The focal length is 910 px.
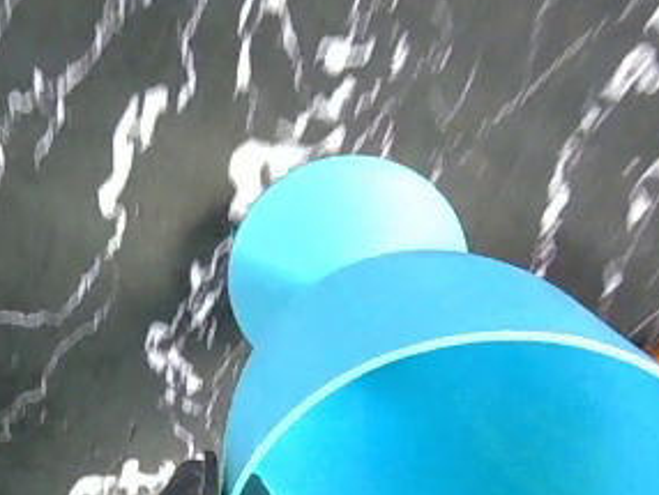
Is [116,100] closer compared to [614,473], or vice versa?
[614,473]

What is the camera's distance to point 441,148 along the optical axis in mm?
393

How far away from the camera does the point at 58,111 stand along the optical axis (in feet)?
1.16

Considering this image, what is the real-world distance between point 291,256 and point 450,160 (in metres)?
0.14

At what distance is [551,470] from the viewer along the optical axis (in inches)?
6.86

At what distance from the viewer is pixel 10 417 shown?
0.34m

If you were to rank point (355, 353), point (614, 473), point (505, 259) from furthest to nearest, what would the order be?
point (505, 259)
point (614, 473)
point (355, 353)

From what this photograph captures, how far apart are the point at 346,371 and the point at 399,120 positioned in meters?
0.28

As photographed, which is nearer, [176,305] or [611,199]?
[176,305]

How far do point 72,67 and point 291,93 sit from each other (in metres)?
0.09

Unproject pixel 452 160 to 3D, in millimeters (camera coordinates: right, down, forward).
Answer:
(51, -35, 394)

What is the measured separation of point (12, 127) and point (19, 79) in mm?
19

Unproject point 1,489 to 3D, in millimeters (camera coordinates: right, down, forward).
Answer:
(-132, 96, 342)

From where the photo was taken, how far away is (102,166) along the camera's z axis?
358 millimetres

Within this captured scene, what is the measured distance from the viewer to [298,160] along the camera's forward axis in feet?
1.24

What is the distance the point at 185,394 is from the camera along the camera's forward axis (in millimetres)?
362

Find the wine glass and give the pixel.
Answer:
(505, 484)

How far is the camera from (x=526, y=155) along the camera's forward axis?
0.40 meters
